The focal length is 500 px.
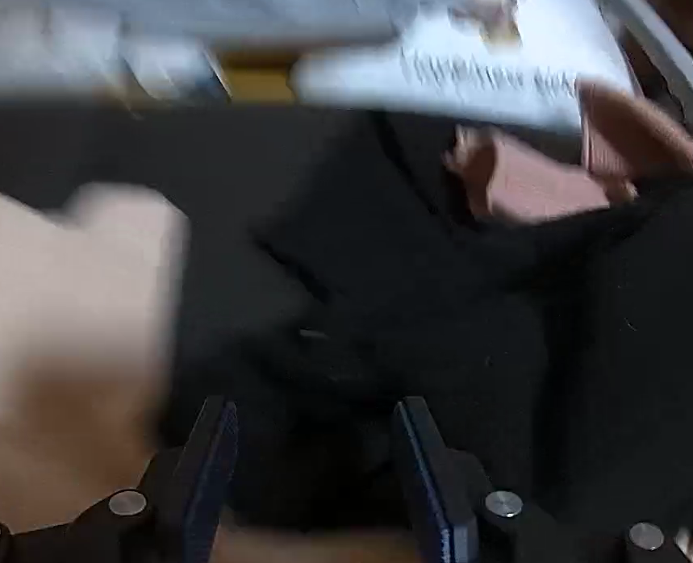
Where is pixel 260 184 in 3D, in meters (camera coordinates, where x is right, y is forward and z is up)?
(-0.047, 0.266, 0.053)

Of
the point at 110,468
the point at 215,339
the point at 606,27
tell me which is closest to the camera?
the point at 110,468

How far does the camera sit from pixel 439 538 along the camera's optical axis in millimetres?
73

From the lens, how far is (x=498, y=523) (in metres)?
0.073

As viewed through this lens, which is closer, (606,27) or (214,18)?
(214,18)

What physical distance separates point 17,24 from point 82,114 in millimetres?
394

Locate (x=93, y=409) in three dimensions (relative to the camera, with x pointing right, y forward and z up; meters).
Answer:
(-0.108, 0.188, -0.056)

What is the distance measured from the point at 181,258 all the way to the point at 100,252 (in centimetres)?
4.3

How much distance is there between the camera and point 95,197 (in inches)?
9.97

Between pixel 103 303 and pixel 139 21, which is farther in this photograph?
pixel 139 21

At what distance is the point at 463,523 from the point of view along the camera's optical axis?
73mm

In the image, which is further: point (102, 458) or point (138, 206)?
point (138, 206)

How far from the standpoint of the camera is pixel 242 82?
0.550m

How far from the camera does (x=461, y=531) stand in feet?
0.236

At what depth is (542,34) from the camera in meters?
0.551

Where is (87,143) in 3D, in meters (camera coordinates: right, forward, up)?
(-0.167, 0.281, 0.090)

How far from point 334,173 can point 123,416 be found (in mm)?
165

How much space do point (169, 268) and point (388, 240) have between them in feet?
0.351

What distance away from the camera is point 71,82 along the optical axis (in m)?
0.493

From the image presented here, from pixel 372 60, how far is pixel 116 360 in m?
0.454

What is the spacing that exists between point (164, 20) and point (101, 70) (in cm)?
9.6

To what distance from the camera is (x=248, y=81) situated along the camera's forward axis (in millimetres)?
549

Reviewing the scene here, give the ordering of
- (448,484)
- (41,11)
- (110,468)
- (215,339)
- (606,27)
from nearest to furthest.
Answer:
1. (448,484)
2. (110,468)
3. (215,339)
4. (41,11)
5. (606,27)
